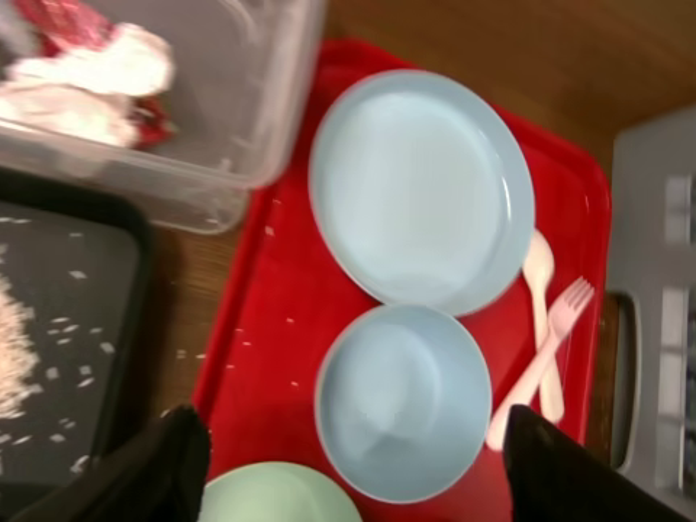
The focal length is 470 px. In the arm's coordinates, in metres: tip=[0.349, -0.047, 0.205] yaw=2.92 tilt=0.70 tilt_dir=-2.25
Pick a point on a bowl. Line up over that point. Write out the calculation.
Bowl: pixel (403, 389)
Going straight down, the gripper lands at: (235, 366)
Gap right in the image ≈ 0.116 m
Gap up in the image ≈ -0.017 m
Image right, in the arm's axes = (cos(yaw), sin(yaw)) = (cos(2.92), sin(2.92)) = (-0.976, 0.220)
Image up, in the arm's axes = (-sin(yaw), cos(yaw)) = (-0.220, -0.976)
Move = gap right × image right + gap up × image up = 0.116 × (-0.976, 0.220) + (-0.017) × (-0.220, -0.976) = (-0.109, 0.042) m
Target = tip + move = (0.349, -0.047) + (-0.109, 0.042) = (0.240, -0.005) m
Distance to move = √((-0.109)² + 0.042²) = 0.117 m
Lined up to begin with (within 0.02 m)? 0.117 ≥ 0.02, so no
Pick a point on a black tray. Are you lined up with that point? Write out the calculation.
Black tray: pixel (87, 234)
Going straight down, the gripper lands at: (235, 366)
Gap right in the image ≈ -0.090 m
Gap up in the image ≈ 0.077 m
Image right, in the arm's axes = (cos(yaw), sin(yaw)) = (cos(2.92), sin(2.92)) = (-0.976, 0.220)
Image up, in the arm's axes = (-sin(yaw), cos(yaw)) = (-0.220, -0.976)
Move = gap right × image right + gap up × image up = -0.090 × (-0.976, 0.220) + 0.077 × (-0.220, -0.976) = (0.071, -0.095) m
Target = tip + move = (0.349, -0.047) + (0.071, -0.095) = (0.420, -0.142) m
Distance to move = √(0.071² + (-0.095)²) = 0.119 m
Lined up (within 0.02 m)? 0.119 ≥ 0.02, so no
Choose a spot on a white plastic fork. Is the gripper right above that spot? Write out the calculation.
White plastic fork: pixel (574, 299)
Going straight down, the gripper lands at: (235, 366)
Gap right in the image ≈ 0.271 m
Gap up in the image ≈ 0.052 m
Image right, in the arm's axes = (cos(yaw), sin(yaw)) = (cos(2.92), sin(2.92)) = (-0.976, 0.220)
Image up, in the arm's axes = (-sin(yaw), cos(yaw)) = (-0.220, -0.976)
Move = gap right × image right + gap up × image up = 0.271 × (-0.976, 0.220) + 0.052 × (-0.220, -0.976) = (-0.276, 0.009) m
Target = tip + move = (0.349, -0.047) + (-0.276, 0.009) = (0.073, -0.038) m
Distance to move = √((-0.276)² + 0.009²) = 0.276 m
Lined up (within 0.02 m)? 0.276 ≥ 0.02, so no
